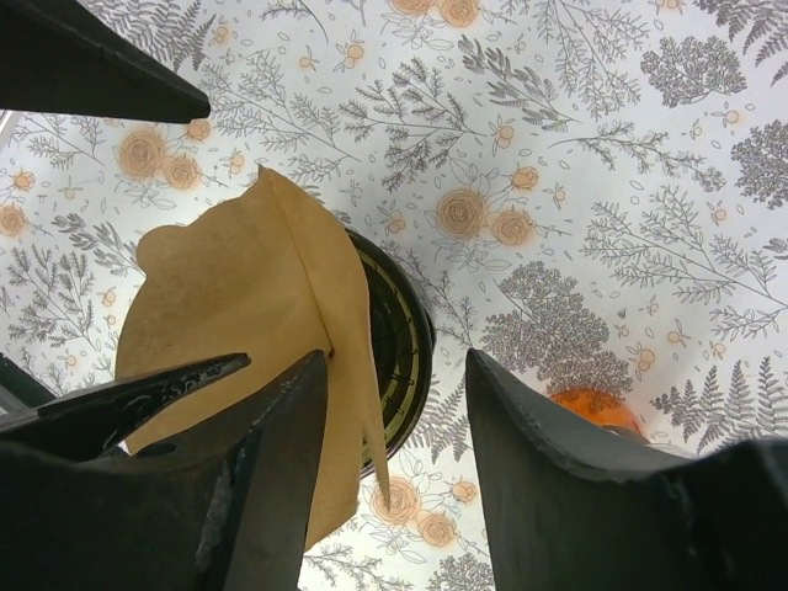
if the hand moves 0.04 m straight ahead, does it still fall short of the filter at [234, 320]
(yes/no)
No
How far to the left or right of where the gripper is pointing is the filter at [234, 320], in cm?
5.7 to the left
